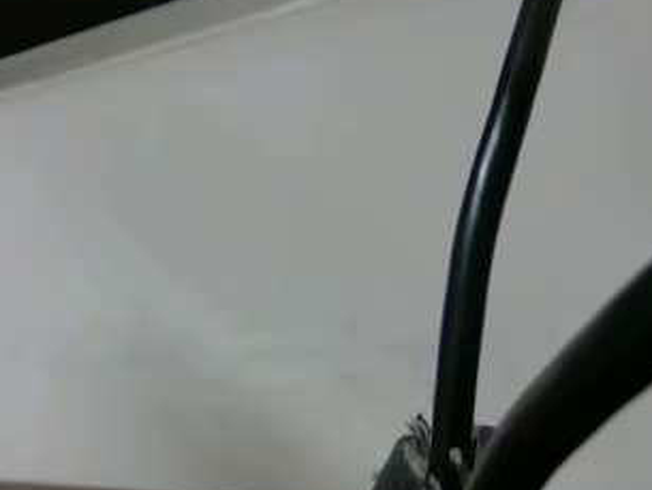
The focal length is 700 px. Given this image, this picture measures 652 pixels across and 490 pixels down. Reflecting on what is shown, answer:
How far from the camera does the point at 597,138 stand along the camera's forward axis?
32.6 centimetres

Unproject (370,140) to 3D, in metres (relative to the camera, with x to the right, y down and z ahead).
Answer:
(0.026, -0.058, 0.388)

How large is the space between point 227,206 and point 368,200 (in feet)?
0.330

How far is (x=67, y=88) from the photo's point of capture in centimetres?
47.7

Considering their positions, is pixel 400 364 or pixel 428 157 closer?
pixel 428 157

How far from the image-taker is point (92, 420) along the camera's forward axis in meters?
0.642

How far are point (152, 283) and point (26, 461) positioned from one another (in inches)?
12.58

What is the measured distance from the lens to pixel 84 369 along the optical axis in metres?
0.611

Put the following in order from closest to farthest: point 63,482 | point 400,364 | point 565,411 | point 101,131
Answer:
point 565,411 → point 400,364 → point 101,131 → point 63,482

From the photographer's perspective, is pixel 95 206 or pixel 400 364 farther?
pixel 95 206

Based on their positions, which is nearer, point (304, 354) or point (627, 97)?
point (627, 97)

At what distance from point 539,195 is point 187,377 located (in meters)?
0.322

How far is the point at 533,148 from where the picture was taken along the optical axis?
34.4 centimetres

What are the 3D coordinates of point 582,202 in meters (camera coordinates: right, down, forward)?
(0.133, -0.022, 0.344)

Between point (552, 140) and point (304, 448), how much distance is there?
0.310 meters

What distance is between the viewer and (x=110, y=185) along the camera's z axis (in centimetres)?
49.9

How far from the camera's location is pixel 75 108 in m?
0.481

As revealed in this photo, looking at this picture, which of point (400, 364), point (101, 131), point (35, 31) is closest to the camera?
point (400, 364)

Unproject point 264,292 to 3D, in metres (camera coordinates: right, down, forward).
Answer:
(-0.039, 0.032, 0.477)

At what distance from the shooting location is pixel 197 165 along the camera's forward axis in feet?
1.492

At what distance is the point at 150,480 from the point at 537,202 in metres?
0.455

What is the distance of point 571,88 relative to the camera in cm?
32.2
